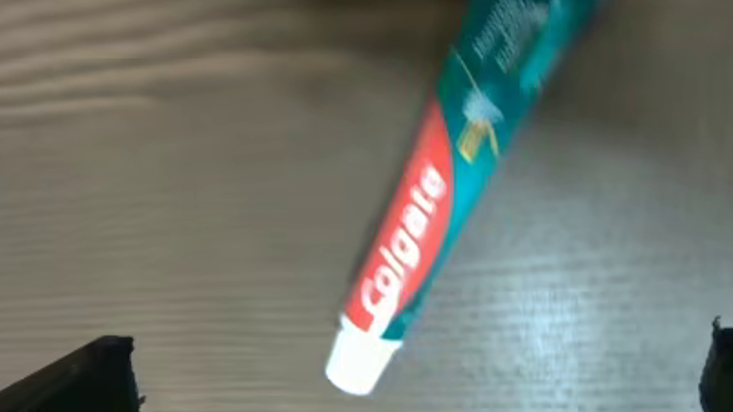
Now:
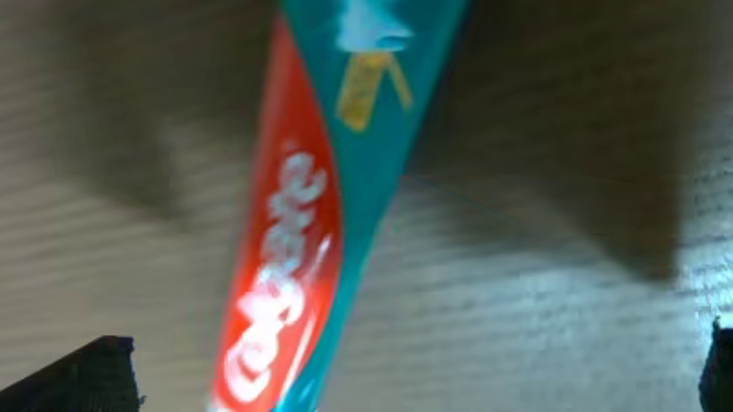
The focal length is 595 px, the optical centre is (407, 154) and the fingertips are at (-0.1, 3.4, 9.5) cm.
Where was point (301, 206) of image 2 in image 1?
[429, 198]
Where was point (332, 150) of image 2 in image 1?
[451, 171]
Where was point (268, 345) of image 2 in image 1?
[391, 280]
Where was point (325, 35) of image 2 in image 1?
[459, 114]
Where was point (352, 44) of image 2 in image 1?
[471, 116]
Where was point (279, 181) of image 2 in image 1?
[420, 180]
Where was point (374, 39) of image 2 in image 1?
[483, 115]
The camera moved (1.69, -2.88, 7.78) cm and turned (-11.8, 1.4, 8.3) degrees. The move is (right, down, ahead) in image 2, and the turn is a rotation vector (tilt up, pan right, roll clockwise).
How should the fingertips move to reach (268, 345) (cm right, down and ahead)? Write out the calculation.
Match in image 1: (391, 280)
Lens distortion: small
With the camera's turn undone = (391, 280) rotated by (11.8, -1.4, -8.3) degrees = (386, 158)
Disparity in y = 158 - 345 = -187 px
Pixels from centre = 158 - 154 = 4 px
Depth = (focal length × move down - pixels from centre × move ahead) / disparity = (595 × (-2.88) - 4 × 7.78) / (-187) = (-1713.6 - 31.12) / (-187) = -1744.72 / (-187) = 9.3 cm
Right of the camera = (x - centre x) × depth / focal length = (268 - 407) × 9.3 / 595 = -2.2 cm
Down from the camera = (y - centre y) × depth / focal length = (345 - 154) × 9.3 / 595 = 3.0 cm
Offset = (right, down, depth) - fingertips = (-2.2, 3.0, 9.3) - (-0.1, 3.4, 9.5) = (-2.1, -0.4, -0.2) cm
Between the fingers? maybe
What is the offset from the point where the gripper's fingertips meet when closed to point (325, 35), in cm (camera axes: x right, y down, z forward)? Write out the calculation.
Match in image 1: (459, 114)
Lens distortion: small
With the camera's turn undone = (459, 114) rotated by (11.8, -1.4, -8.3) degrees = (430, -18)
Disparity in x = 430 - 325 = 105 px
Pixels from centre = 430 - 407 = 23 px
Depth = (focal length × move right - pixels from centre × move ahead) / disparity = (595 × 1.69 - 23 × 7.78) / 105 = (1005.55 - 178.94) / 105 = 826.61 / 105 = 7.9 cm
Right of the camera = (x - centre x) × depth / focal length = (325 - 407) × 7.9 / 595 = -1.1 cm
Down from the camera = (y - centre y) × depth / focal length = (35 - 154) × 7.9 / 595 = -1.6 cm
Offset = (right, down, depth) - fingertips = (-1.1, -1.6, 7.9) - (-0.1, 3.4, 9.5) = (-1.0, -5.0, -1.6) cm
Between the fingers? no
